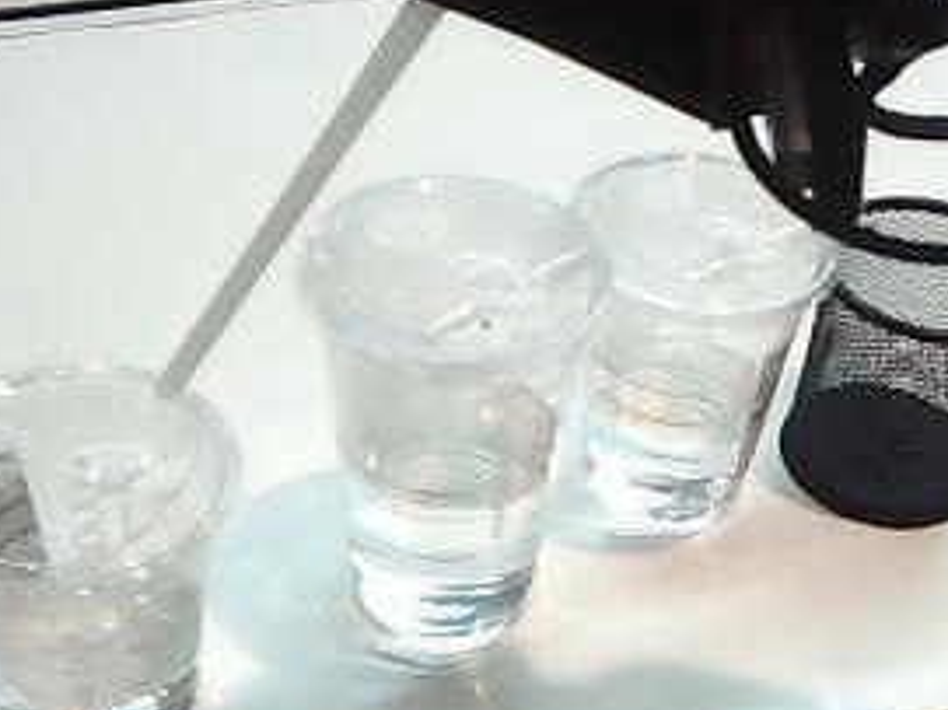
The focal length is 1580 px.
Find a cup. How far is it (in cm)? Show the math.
Location: (64, 494)
Edge pixels: (2, 379), (190, 707)
Size in the image = sqrt((190 - 2)^2 + (707 - 379)^2) = 378 px
True size: about 11.9 cm
Distance = focal length * true size / size in the image = 1580 * 11.9 / 378 = 49.7 cm
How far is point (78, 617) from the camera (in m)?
0.444
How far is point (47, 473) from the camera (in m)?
0.469
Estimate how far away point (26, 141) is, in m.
0.761
